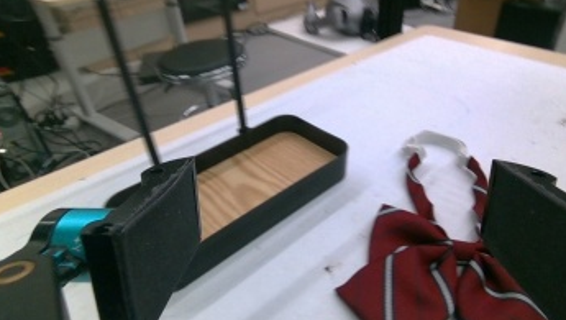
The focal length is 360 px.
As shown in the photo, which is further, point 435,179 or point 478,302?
point 435,179

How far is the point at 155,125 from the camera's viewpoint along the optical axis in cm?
172.2

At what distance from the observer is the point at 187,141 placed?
411mm

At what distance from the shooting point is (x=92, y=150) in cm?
159.8

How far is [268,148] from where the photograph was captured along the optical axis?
369mm

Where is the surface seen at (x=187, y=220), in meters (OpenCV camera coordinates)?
(-0.024, 0.015, 0.091)

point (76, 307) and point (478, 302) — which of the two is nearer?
point (478, 302)

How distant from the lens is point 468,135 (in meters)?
0.377

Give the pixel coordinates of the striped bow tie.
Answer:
(440, 279)

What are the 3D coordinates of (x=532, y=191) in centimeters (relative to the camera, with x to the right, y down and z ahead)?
(5.6, 0.7, 7.6)

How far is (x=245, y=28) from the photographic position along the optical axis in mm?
2879

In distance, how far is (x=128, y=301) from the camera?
0.067m

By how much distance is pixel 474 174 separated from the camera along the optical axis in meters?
0.321

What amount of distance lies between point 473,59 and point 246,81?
5.505ft

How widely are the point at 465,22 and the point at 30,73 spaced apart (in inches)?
106.18

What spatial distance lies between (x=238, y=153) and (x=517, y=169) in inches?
11.78

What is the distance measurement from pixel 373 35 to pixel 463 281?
2383 millimetres

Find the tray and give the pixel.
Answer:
[319,169]

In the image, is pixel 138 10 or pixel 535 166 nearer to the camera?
pixel 535 166
